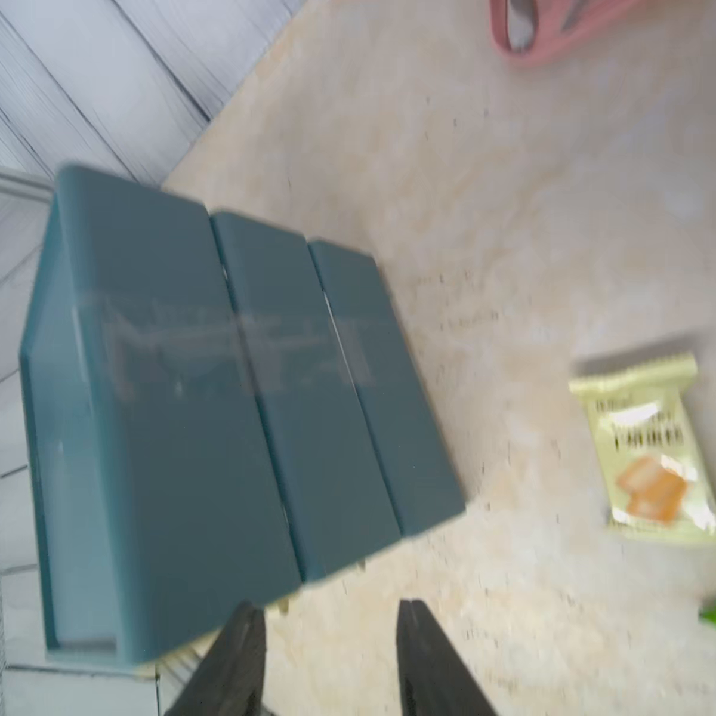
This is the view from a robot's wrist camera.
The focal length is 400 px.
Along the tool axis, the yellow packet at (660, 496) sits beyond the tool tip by 90 mm.
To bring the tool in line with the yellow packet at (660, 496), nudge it right.
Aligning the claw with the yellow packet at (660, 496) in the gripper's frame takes 155 mm to the right and 50 mm down.
